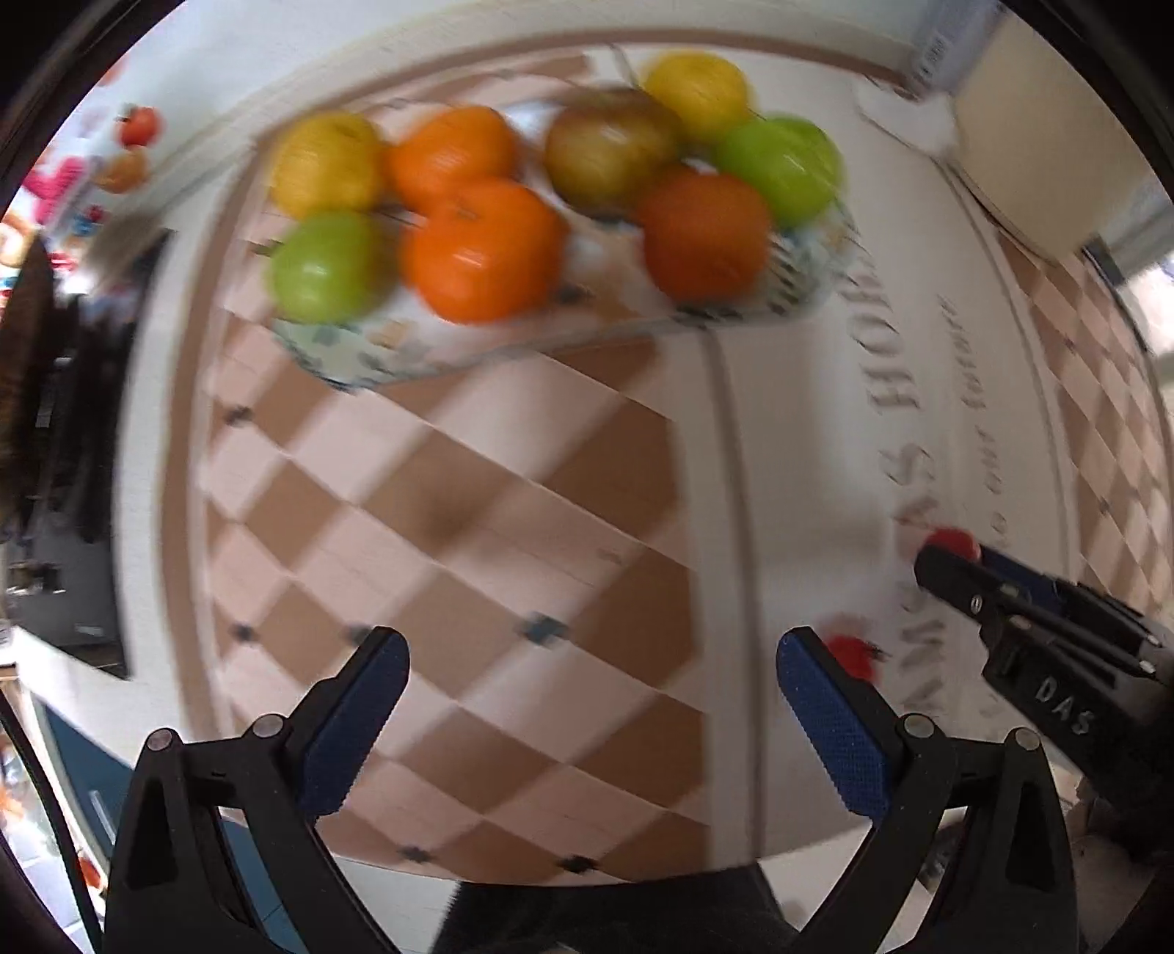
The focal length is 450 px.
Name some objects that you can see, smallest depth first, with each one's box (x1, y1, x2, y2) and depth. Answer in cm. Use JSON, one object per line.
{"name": "green apple", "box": [713, 116, 844, 228], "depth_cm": 12.4}
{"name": "yellow lemon", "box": [270, 112, 384, 220], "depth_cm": 12.9}
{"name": "orange fruit", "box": [637, 167, 772, 303], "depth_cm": 13.0}
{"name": "reddish brown round fruit", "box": [543, 87, 685, 217], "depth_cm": 13.4}
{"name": "orange fruit", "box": [401, 179, 568, 324], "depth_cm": 13.6}
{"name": "orange fruit", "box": [384, 106, 521, 214], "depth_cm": 14.2}
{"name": "red strawberry", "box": [825, 634, 883, 684], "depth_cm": 14.3}
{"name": "green apple", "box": [269, 211, 395, 324], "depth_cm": 14.4}
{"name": "oval patterned tray", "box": [271, 98, 852, 390], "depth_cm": 17.7}

